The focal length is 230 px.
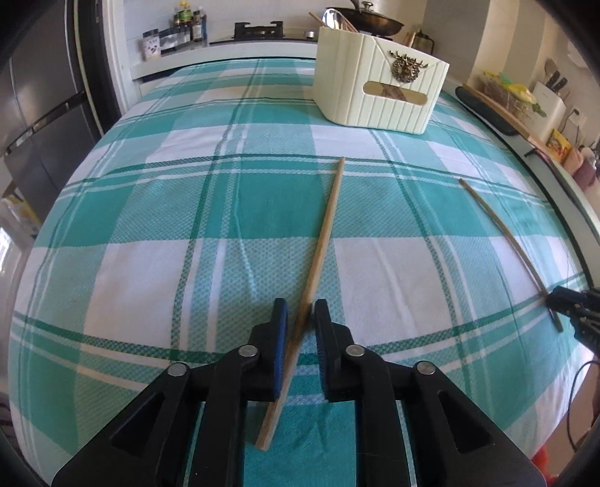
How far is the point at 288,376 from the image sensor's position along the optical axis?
4.17 inches

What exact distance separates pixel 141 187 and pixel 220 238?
11.0 cm

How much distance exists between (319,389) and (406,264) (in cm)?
10.2

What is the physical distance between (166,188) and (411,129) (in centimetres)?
31.3

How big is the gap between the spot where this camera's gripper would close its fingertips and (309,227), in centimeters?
5.9

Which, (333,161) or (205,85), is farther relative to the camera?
(205,85)

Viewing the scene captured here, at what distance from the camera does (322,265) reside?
146 mm

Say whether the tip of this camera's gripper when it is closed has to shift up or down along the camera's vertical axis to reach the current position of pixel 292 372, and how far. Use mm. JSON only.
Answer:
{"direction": "down", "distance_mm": 30}

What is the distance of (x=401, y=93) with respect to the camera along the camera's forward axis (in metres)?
0.22

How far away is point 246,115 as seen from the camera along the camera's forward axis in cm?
25.9

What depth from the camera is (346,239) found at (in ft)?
0.52

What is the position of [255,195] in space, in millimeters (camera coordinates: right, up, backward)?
(-33, 41, -175)

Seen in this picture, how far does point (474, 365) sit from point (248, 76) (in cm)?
55.9

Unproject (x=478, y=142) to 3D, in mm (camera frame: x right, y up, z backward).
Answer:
(368, 216, -327)

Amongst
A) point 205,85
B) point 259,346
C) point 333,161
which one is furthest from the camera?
point 205,85

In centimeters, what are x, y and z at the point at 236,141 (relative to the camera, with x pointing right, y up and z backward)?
(-6.5, 11.3, -22.0)

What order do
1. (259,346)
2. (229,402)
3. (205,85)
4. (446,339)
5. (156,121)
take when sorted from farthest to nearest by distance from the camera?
(205,85) → (156,121) → (446,339) → (259,346) → (229,402)

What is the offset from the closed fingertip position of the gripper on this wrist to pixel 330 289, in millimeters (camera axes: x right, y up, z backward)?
(20, 10, -6)

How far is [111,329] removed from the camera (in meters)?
0.10

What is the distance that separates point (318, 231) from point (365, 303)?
0.06 m

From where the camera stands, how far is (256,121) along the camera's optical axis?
0.25m

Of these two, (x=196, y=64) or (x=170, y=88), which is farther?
(x=196, y=64)

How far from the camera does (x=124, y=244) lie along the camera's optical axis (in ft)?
0.46

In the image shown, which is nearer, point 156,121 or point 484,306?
point 484,306

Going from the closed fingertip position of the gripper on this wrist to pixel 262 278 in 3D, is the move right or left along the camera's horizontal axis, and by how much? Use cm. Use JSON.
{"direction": "left", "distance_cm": 2.1}

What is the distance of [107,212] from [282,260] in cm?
16.9

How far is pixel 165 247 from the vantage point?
143 mm
